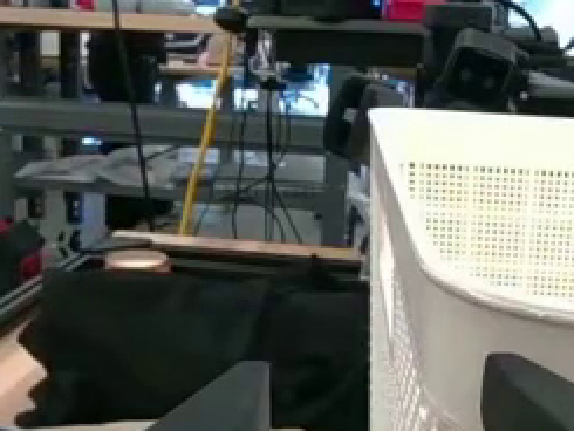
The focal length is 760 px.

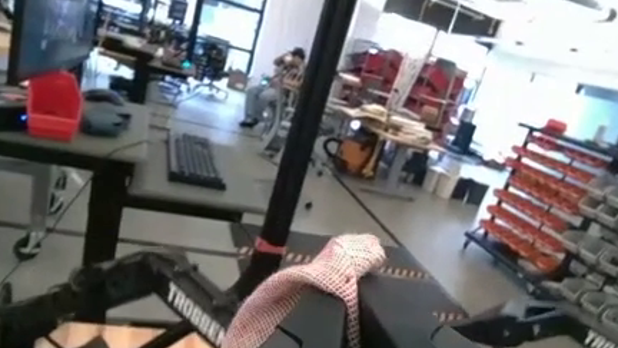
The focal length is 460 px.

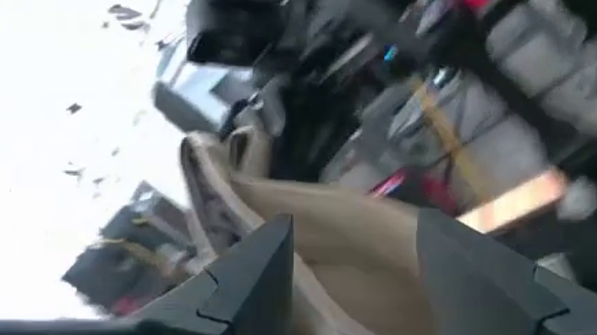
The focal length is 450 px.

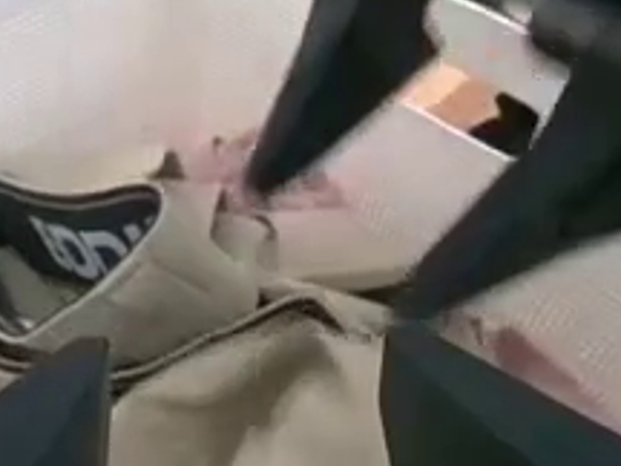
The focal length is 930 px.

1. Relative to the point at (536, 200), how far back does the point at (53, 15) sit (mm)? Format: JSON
{"value_mm": 166}
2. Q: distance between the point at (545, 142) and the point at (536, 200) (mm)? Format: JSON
{"value_mm": 13}
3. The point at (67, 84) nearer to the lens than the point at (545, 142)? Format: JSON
{"value": false}
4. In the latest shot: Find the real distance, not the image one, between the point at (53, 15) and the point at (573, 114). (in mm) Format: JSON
{"value_mm": 242}
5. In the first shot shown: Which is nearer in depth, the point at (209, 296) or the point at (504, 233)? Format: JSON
{"value": "point at (504, 233)"}
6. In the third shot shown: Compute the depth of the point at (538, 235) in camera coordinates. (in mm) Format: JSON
{"value_mm": 602}
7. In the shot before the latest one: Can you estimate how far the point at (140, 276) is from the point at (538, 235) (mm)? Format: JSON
{"value_mm": 2565}
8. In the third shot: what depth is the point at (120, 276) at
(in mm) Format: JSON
{"value_mm": 2710}
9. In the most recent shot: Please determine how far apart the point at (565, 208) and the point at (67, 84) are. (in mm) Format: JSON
{"value_mm": 255}
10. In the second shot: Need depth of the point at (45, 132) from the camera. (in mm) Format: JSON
{"value_mm": 1038}
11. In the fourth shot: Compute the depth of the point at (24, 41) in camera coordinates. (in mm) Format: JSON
{"value_mm": 369}
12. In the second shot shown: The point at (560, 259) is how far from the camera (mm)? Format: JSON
{"value_mm": 3659}
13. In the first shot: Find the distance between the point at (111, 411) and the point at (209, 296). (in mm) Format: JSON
{"value_mm": 94}
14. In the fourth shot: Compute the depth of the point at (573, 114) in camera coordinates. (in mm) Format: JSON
{"value_mm": 207}
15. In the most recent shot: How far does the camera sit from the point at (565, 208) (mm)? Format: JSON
{"value_mm": 207}
